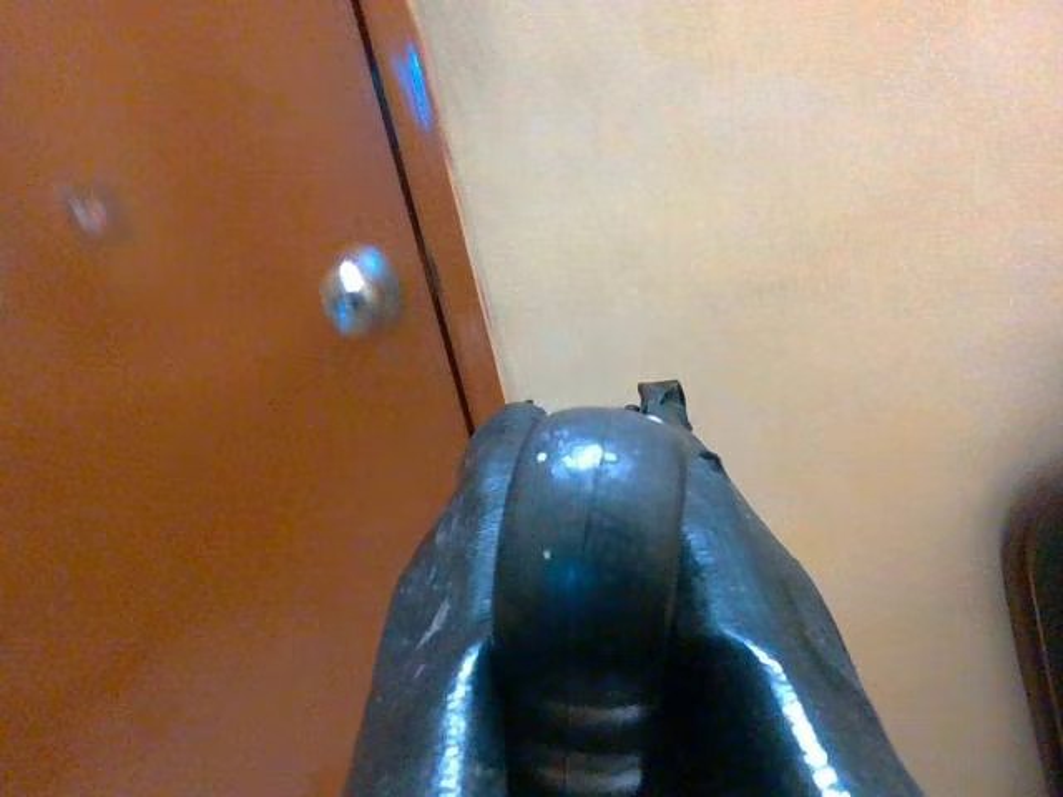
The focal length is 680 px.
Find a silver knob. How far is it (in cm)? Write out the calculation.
Location: (362, 289)
Edge pixels: (346, 253), (372, 330)
Size in the image = √((372 - 346)² + (330 - 253)²) = 81 px
Physical size ≈ 6.7 cm
Depth = focal length · physical size / size in the image = 680 · 6.7 / 81 = 56.2 cm
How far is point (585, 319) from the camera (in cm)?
56.2
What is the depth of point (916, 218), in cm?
52.6
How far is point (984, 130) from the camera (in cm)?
50.3
